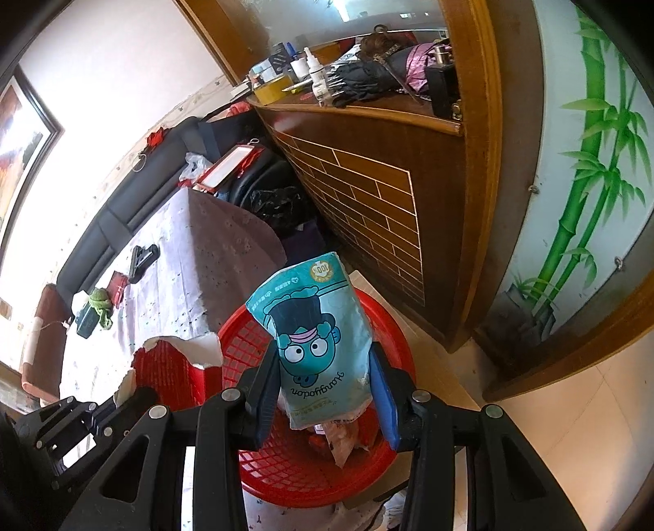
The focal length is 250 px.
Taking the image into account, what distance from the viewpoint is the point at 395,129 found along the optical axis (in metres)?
0.297

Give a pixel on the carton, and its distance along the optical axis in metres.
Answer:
(171,367), 0.136 metres

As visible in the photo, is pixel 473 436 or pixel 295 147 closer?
pixel 473 436

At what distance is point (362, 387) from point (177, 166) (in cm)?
161.8

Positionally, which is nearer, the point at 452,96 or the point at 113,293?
the point at 452,96

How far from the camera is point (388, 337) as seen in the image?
18.8 centimetres

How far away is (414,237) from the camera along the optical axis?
0.515 metres

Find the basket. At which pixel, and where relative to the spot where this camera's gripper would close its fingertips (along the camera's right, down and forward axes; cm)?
(286, 486), offset (-3.2, 14.1, 3.2)

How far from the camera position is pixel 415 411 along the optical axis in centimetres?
7.0

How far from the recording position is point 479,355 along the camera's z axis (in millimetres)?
797

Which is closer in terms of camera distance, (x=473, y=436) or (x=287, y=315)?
(x=473, y=436)

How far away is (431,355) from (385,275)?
572 mm

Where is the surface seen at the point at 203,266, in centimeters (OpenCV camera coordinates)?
(-21.8, -2.8, 42.2)

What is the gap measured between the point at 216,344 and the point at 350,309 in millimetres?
97

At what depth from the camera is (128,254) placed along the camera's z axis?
2.069 ft

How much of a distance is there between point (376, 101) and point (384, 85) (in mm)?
30

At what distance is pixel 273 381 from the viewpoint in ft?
0.309

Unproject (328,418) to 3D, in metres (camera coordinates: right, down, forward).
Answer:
(0.003, 0.064, 0.106)

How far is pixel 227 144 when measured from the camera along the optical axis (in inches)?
44.10
